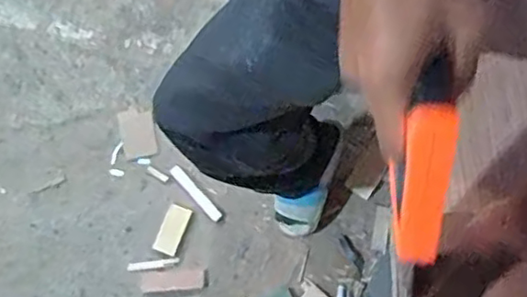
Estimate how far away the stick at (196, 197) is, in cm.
132.9
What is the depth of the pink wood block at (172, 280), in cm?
128.3
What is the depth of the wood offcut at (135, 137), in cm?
137.6
